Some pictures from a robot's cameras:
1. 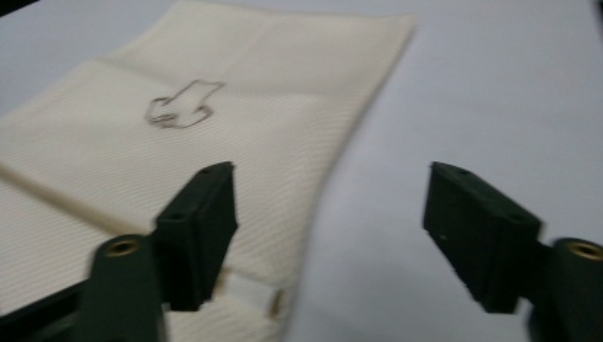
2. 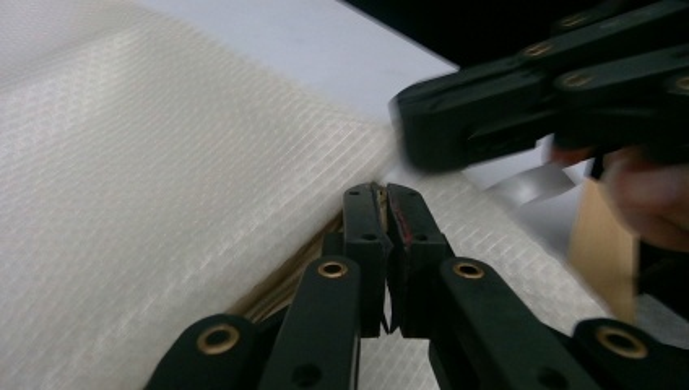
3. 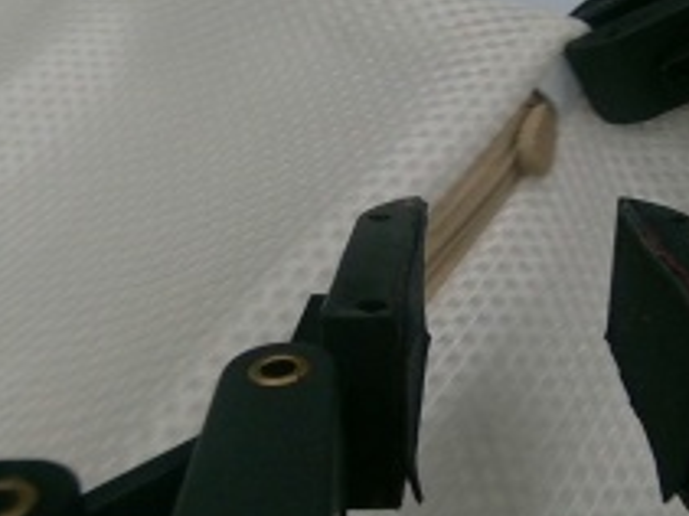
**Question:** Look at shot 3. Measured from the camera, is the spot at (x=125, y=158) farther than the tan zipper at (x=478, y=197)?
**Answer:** Yes.

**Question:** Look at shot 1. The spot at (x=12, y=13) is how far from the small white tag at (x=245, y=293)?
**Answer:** I'd say 60.2 cm.

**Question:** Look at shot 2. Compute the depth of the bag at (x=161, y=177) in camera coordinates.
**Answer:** 13.5 cm from the camera.

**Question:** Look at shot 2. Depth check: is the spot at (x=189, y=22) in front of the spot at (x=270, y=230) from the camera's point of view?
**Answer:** No.

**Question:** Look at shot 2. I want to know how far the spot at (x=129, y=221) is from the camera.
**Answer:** The depth is 12.2 cm.

